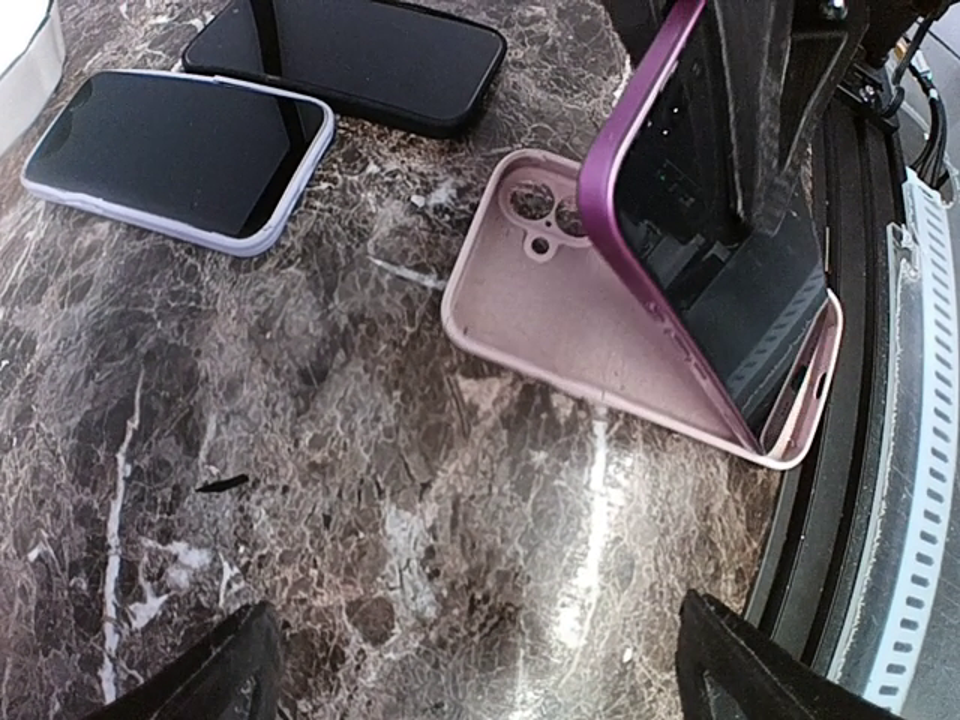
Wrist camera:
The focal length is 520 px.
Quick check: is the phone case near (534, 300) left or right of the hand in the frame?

right

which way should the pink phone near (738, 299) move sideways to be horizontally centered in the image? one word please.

left

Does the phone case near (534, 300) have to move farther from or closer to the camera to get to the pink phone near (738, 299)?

closer

